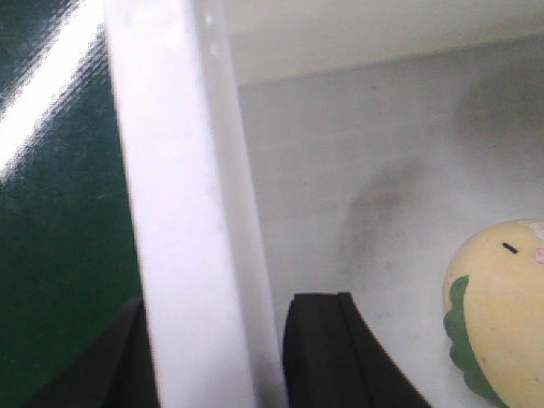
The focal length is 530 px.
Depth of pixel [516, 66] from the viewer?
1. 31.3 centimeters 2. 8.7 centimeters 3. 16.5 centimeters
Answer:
1. 31.3 centimeters
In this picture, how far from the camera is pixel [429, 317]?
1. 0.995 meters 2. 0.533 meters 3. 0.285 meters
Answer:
3. 0.285 meters
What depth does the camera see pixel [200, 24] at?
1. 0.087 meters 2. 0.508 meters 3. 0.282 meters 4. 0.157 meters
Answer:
1. 0.087 meters
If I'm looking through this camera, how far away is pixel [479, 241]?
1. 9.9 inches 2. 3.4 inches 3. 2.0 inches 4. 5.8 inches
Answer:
1. 9.9 inches
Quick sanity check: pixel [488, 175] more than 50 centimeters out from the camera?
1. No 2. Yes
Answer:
1. No
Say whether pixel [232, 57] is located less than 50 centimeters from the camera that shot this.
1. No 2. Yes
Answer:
2. Yes
